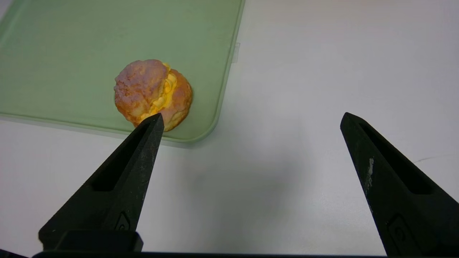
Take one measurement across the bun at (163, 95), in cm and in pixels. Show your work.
Physical size ≈ 7.6 cm
Endpoints: (114, 88), (191, 100)
Size in pixels = √((191 − 114)² + (100 − 88)²) = 78 px
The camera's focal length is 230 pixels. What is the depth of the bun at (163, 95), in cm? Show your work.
Distance = focal length × physical size / size in pixels = 230 × 7.6 / 78 = 22.4 cm
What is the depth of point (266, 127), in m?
0.245
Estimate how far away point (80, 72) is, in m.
0.310
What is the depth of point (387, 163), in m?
0.080
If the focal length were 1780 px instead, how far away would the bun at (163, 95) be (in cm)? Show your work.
Distance = focal length × physical size / size in pixels = 1780 × 7.6 / 78 = 173.4 cm
